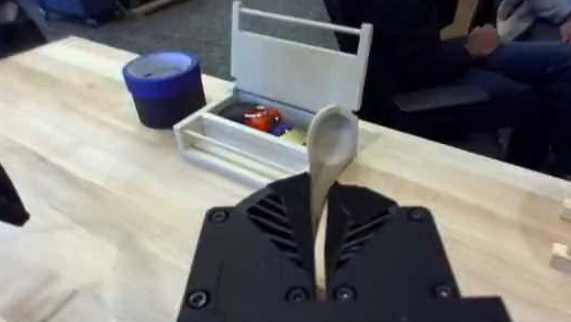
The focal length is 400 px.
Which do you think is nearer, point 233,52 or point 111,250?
point 111,250

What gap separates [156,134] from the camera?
1.795ft

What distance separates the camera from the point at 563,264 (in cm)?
32.7

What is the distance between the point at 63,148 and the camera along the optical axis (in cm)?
53.2

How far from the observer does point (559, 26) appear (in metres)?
1.360

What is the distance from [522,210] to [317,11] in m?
3.746

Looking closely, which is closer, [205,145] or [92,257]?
[92,257]

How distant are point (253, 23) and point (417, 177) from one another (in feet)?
11.358

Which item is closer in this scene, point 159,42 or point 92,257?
point 92,257

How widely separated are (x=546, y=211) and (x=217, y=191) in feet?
1.118

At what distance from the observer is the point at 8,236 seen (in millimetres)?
413

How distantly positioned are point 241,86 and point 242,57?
3.8 centimetres

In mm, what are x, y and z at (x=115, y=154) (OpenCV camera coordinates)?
(-209, -8, 515)

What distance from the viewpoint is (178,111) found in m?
0.543

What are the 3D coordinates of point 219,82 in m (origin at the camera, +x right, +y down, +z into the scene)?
(-0.107, -0.127, 0.658)

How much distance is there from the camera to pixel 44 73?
728 mm

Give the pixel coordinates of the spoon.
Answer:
(325, 179)

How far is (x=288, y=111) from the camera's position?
50.4cm
